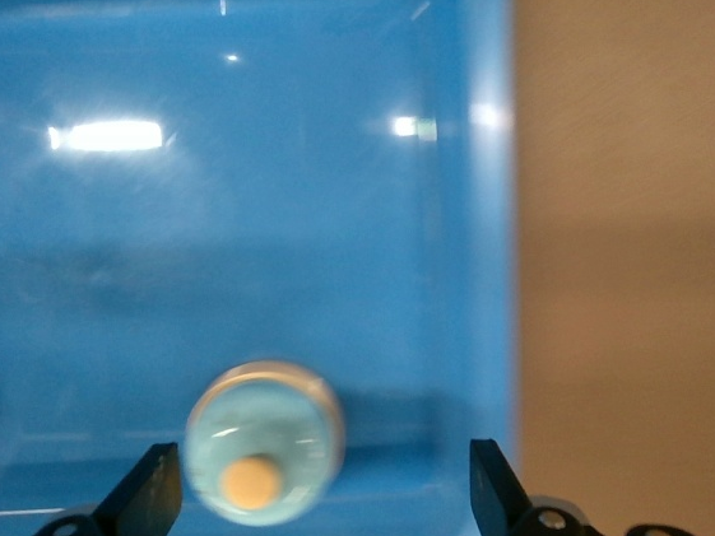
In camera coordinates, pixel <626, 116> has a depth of 8 in.
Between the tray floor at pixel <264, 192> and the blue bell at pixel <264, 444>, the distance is 4 in.
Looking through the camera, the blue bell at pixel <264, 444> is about 7 in away.
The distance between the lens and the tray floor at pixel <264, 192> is 8 in.
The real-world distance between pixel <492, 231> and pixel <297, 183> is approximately 3 in.
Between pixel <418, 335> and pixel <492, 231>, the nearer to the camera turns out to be pixel <492, 231>.
